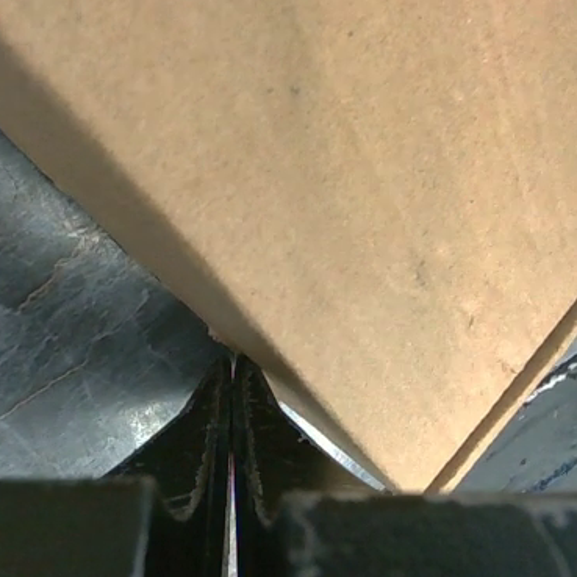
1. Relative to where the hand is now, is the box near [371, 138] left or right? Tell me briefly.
To center on the box near [371, 138], the arm must translate right.
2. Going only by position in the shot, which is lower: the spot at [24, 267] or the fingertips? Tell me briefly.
In the shot, the fingertips appear lower than the spot at [24, 267].
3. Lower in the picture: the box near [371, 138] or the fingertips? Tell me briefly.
In the picture, the fingertips appear lower than the box near [371, 138].
